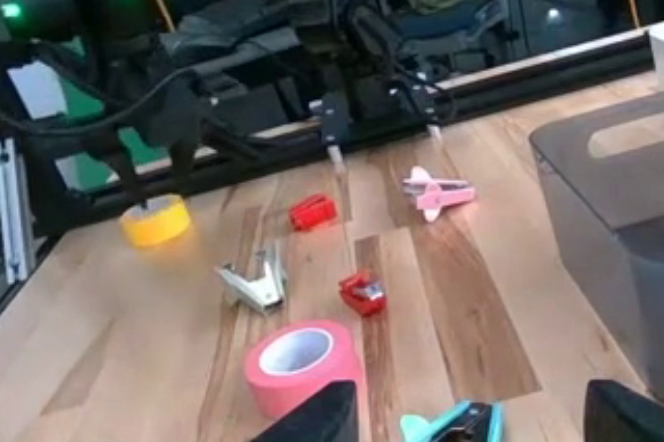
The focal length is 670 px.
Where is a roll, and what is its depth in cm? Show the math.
Location: (156, 223)
Edges: (125, 232), (186, 211)
Apparent size = sqrt((186 - 125)^2 + (232 - 211)^2) = 65 px
True size ≈ 5.9 cm
Distance = focal length * true size / apparent size = 670 * 5.9 / 65 = 60.8 cm
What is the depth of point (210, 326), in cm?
47.1
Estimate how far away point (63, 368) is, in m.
0.472
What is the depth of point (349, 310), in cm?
44.5
